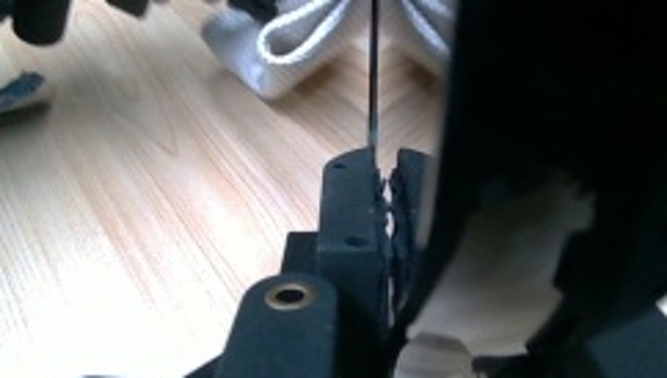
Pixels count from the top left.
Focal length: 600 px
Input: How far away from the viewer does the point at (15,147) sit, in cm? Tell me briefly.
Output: Estimated at 30.1 cm.
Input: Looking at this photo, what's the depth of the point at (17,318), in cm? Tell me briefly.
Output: The depth is 23.9 cm.
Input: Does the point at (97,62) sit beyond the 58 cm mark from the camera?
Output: no
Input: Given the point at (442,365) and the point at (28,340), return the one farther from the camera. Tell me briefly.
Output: The point at (28,340) is the more distant one.
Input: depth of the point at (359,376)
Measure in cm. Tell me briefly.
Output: Looks like 7.9 cm.
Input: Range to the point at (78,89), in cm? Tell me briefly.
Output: 31.8 cm from the camera.
